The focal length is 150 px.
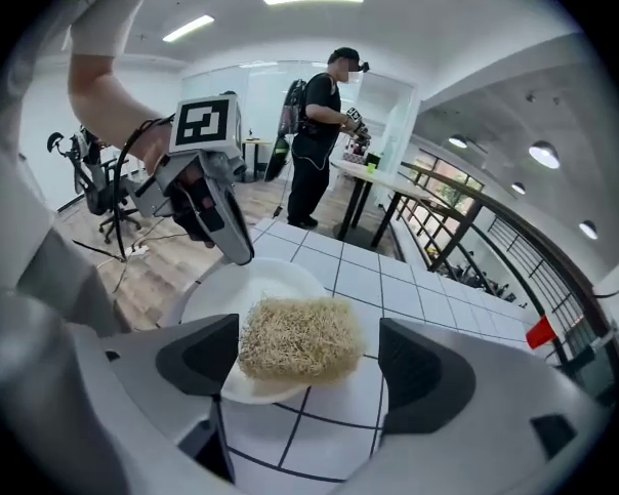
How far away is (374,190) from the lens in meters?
2.979

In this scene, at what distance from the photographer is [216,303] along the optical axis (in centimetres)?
14.7

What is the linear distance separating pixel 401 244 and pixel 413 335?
1993 mm

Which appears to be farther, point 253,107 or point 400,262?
point 253,107

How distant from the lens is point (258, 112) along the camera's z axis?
2.492 m

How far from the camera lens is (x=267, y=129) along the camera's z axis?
8.817 ft

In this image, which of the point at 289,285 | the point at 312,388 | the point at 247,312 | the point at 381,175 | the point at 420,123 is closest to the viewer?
the point at 312,388

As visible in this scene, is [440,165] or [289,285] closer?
[289,285]

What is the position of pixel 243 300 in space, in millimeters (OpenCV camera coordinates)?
(-74, 60, 161)

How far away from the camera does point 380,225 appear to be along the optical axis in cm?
154.4

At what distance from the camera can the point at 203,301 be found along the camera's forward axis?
0.140 m

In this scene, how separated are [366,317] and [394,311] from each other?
4.6 cm

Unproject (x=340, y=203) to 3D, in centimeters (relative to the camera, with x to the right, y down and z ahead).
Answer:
(54.0, -76.1, 260.1)

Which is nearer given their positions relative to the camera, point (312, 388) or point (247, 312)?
point (312, 388)

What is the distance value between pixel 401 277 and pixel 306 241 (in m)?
0.173

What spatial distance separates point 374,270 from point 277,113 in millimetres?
3571

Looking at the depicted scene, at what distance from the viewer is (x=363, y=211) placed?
8.098 ft

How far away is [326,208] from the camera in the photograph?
90.80 inches

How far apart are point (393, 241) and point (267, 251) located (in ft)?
6.746

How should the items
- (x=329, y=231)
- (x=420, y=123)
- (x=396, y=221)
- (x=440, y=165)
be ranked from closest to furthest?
(x=329, y=231), (x=396, y=221), (x=420, y=123), (x=440, y=165)

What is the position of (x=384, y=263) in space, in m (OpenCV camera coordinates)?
(0.133, 0.029, 0.260)

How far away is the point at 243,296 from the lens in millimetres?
164

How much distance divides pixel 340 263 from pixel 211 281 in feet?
0.592
